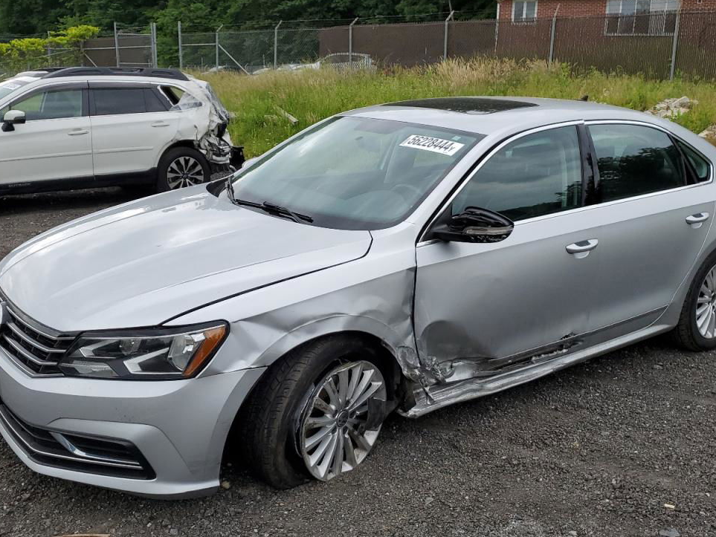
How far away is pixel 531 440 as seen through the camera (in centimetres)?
410

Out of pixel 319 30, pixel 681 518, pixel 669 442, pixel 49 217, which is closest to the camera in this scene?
pixel 681 518

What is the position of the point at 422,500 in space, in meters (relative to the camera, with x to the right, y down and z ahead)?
(0.28, 1.00, 3.55)

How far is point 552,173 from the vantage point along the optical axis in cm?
441

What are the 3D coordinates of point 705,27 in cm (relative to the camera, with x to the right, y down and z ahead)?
(798, -554, 1910)

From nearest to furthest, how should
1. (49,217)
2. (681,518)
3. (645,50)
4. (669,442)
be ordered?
(681,518), (669,442), (49,217), (645,50)

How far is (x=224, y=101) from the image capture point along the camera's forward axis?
17413mm

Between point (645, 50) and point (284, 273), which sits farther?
point (645, 50)

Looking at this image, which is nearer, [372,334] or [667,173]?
[372,334]

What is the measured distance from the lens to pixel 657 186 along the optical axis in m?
4.86

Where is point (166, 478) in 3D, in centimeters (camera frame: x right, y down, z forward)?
(-74, 81, 323)

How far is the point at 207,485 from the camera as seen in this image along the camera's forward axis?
10.8 feet

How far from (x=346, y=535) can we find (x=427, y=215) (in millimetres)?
1477

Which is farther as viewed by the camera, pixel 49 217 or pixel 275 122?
pixel 275 122

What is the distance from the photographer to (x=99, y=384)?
10.4 feet

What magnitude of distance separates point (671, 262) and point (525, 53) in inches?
699

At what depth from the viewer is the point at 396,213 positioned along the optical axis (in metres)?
3.93

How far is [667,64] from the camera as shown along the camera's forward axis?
774 inches

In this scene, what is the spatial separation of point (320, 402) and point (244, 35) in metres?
27.1

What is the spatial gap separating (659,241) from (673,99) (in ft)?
33.5

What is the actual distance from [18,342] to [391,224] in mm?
1673

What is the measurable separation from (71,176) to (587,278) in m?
7.05

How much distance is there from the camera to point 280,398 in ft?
11.0
